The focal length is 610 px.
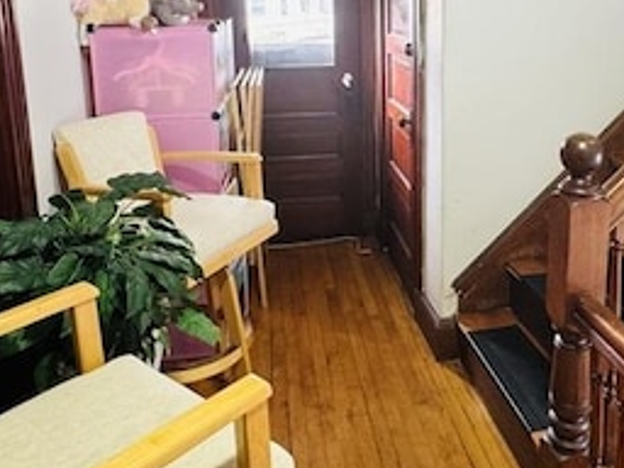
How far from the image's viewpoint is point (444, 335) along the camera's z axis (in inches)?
102

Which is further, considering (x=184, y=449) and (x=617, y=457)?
(x=617, y=457)

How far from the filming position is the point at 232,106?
114 inches

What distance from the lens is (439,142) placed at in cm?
237

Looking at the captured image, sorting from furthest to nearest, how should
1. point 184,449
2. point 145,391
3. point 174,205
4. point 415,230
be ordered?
point 415,230 → point 174,205 → point 145,391 → point 184,449

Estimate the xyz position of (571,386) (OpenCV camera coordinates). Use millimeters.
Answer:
(699, 386, 1668)

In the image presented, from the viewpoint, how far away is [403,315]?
2.96 m

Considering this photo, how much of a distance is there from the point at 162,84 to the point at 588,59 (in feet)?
5.57

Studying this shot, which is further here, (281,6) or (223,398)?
(281,6)

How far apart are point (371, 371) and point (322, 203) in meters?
1.44

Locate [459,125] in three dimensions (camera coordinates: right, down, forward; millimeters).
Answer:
(582, -431, 2298)

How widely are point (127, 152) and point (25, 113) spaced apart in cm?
47

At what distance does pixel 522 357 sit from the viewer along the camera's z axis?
90.1 inches

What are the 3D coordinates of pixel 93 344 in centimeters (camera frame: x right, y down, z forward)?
(-45, 21, 146)

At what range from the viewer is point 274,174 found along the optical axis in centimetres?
373

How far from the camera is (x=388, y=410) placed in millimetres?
2350

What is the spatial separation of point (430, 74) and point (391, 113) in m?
0.86

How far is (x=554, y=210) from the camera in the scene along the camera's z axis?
1.55 meters

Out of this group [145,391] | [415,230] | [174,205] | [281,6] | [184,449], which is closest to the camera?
[184,449]

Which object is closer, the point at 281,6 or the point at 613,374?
the point at 613,374

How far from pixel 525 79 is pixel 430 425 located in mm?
1308

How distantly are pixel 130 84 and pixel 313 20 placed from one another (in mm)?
1403

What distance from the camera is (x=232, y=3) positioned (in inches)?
132
